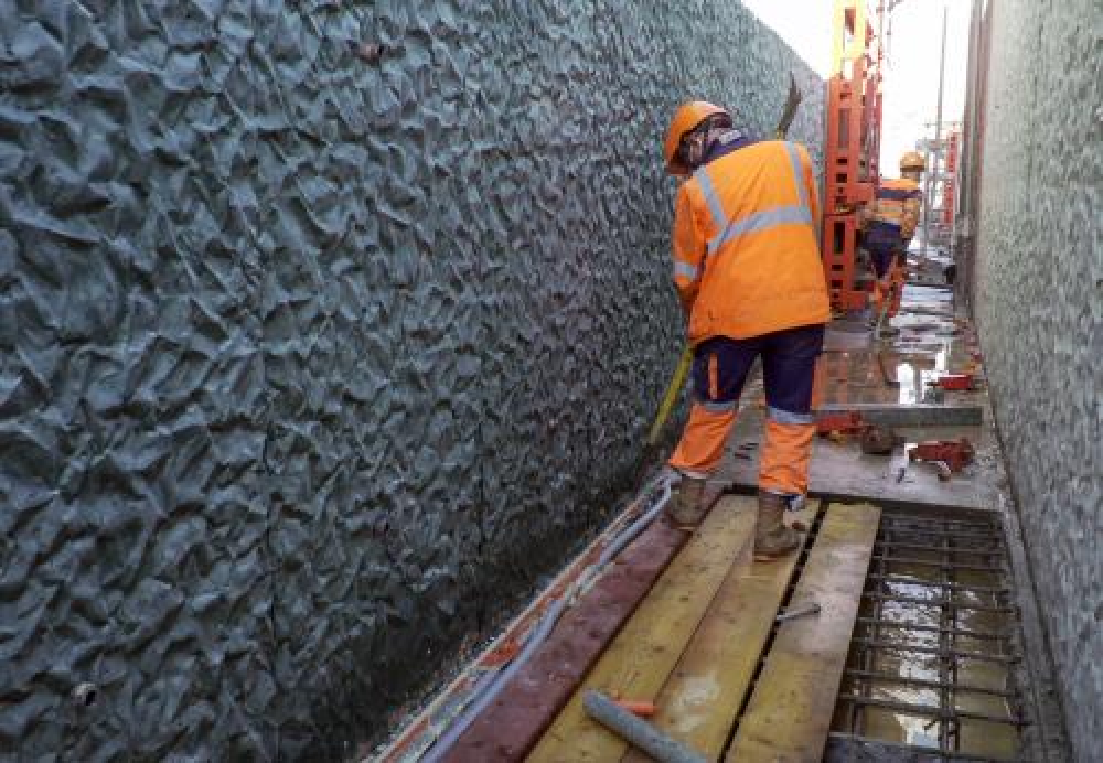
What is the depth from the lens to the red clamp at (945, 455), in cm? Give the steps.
Edge pixels: (909, 458), (975, 453)
Actual span across the view ≈ 28.3 cm
Span in pixels = sqrt((975 - 909)^2 + (458 - 453)^2) = 66 px
Focal length ≈ 910 px
Depth = focal length * actual span / span in pixels = 910 * 28.3 / 66 = 390.2 cm
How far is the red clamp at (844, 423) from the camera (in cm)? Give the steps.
Edge pixels: (816, 426), (866, 424)
Actual span across the view ≈ 24.6 cm
Span in pixels = sqrt((866 - 816)^2 + (426 - 424)^2) = 50 px
Depth = focal length * actual span / span in pixels = 910 * 24.6 / 50 = 447.7 cm
